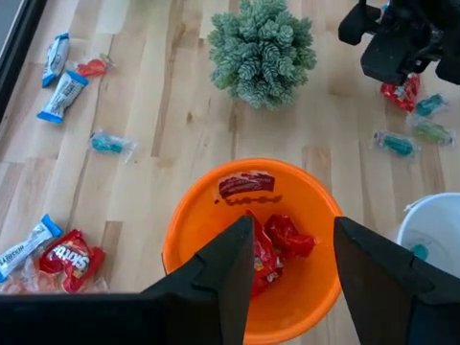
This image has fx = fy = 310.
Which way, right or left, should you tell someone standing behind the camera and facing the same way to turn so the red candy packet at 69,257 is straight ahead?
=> Left
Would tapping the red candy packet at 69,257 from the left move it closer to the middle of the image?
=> Yes
